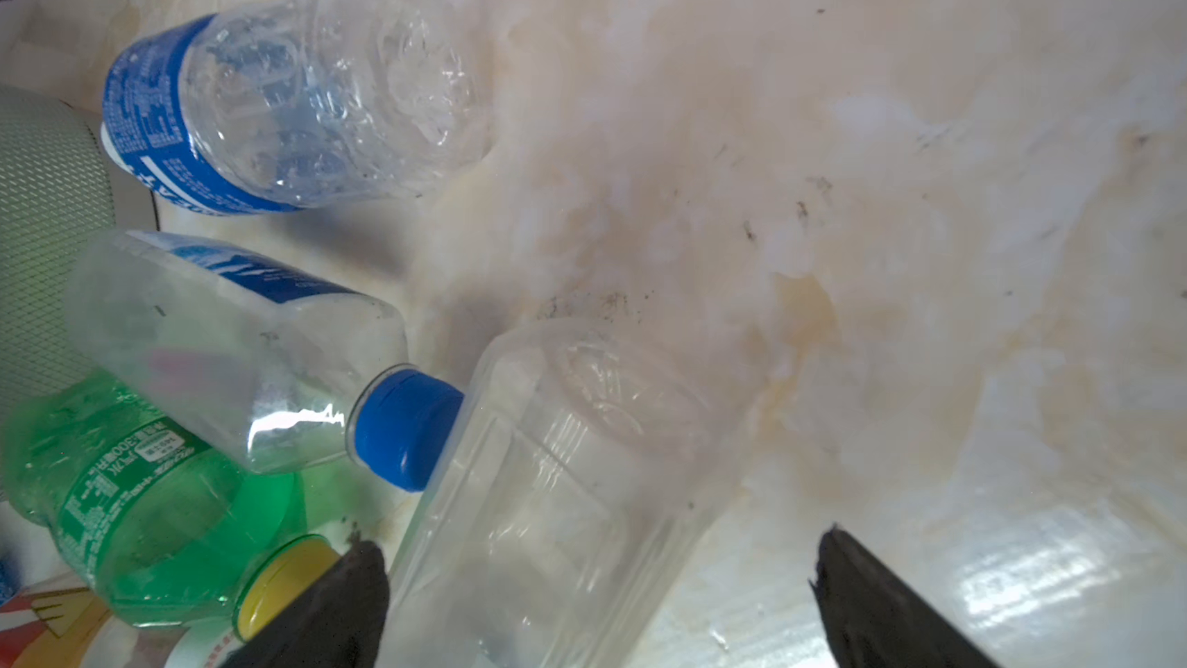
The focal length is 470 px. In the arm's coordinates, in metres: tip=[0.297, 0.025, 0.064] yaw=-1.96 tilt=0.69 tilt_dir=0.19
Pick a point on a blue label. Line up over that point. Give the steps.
Blue label: pixel (145, 135)
Going straight down, the gripper lands at: (667, 485)
Error right in the picture ≈ -0.159 m
Error up in the picture ≈ 0.107 m
Picture right, in the arm's axes = (cos(yaw), sin(yaw)) = (cos(-1.96), sin(-1.96)) = (-0.379, -0.925)
Picture up, in the arm's axes = (-sin(yaw), cos(yaw)) = (0.925, -0.379)
Move = error right * picture right + error up * picture up = -0.159 * (-0.379, -0.925) + 0.107 * (0.925, -0.379) = (0.159, 0.107) m
Goal = tip + move = (0.297, 0.025) + (0.159, 0.107) = (0.456, 0.132) m
Length of the move = sqrt(0.159^2 + 0.107^2) = 0.192 m
Lined up to begin with (within 0.02 m)? 0.192 >= 0.02, so no
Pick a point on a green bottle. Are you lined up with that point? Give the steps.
Green bottle: pixel (177, 532)
Going straight down, the gripper lands at: (667, 485)
Error right in the picture ≈ -0.153 m
Error up in the picture ≈ -0.017 m
Picture right, in the arm's axes = (cos(yaw), sin(yaw)) = (cos(-1.96), sin(-1.96)) = (-0.379, -0.925)
Picture up, in the arm's axes = (-sin(yaw), cos(yaw)) = (0.925, -0.379)
Move = error right * picture right + error up * picture up = -0.153 * (-0.379, -0.925) + (-0.017) * (0.925, -0.379) = (0.042, 0.148) m
Goal = tip + move = (0.297, 0.025) + (0.042, 0.148) = (0.339, 0.173) m
Length of the move = sqrt(0.042^2 + 0.148^2) = 0.154 m
Lined up (within 0.02 m)? 0.154 >= 0.02, so no
